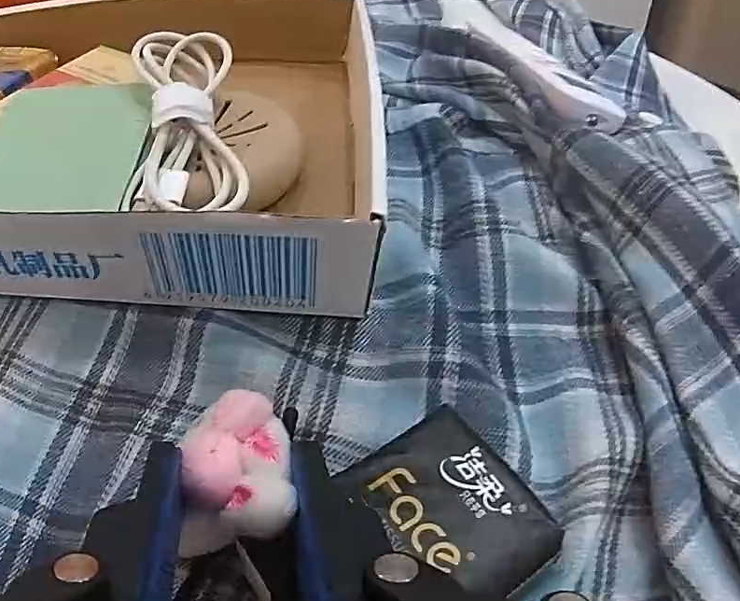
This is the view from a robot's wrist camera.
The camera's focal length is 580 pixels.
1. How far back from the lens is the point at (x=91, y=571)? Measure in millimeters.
70 mm
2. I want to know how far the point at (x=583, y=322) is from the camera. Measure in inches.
7.4 in
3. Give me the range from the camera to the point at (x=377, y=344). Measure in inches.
6.9 in
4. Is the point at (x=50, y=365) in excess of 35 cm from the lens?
no
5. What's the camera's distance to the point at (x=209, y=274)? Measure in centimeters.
16.0 cm
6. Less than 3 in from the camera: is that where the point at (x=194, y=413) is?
no
